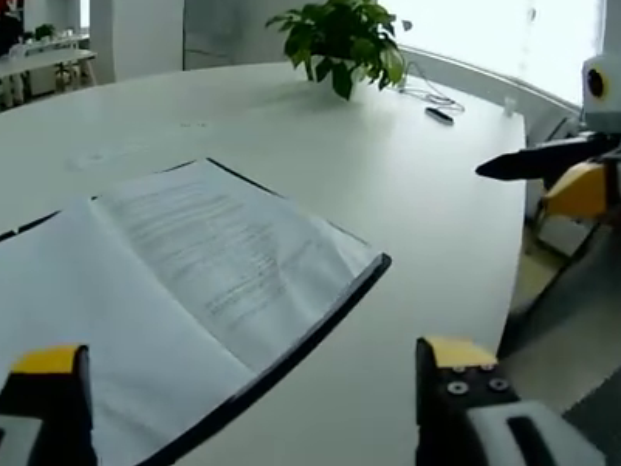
Is the spot at pixel (253, 124) located more distant from the camera compared to the spot at pixel (347, 85)? (Y/N)
Answer:
N
Please tell me whether the spot at pixel (352, 268) or the spot at pixel (217, 101) is farther from the camera.
Answer:
spot at pixel (217, 101)
Does the spot at pixel (387, 158) appear closer to the camera than the spot at pixel (435, 75) in this picture? (Y/N)
Answer:
Y
